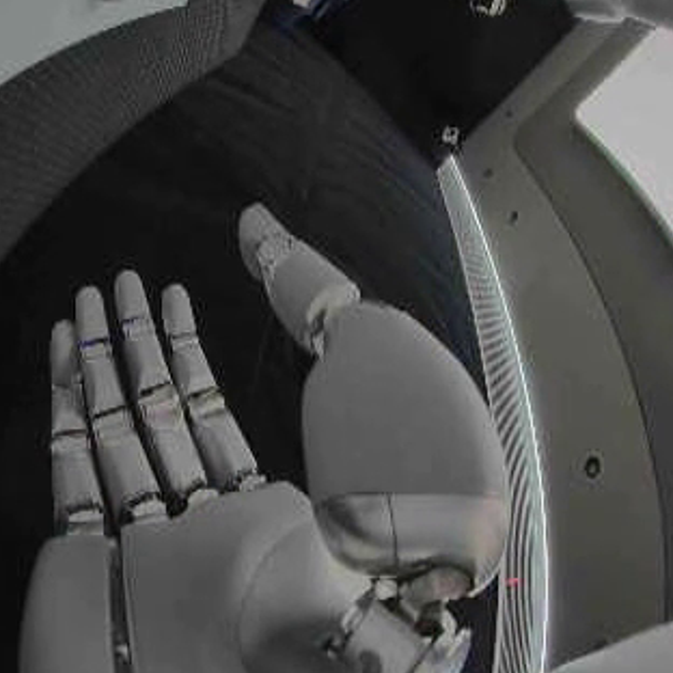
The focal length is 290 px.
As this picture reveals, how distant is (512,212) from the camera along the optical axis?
2234mm

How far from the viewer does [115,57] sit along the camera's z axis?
16.3 centimetres

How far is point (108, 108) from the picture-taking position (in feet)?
0.660

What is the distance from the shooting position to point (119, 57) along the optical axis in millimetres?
170

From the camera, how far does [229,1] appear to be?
322 millimetres

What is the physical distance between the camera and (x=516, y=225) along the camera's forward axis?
2.191 meters

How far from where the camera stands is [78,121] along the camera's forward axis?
0.163 metres

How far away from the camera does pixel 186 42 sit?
0.283 m
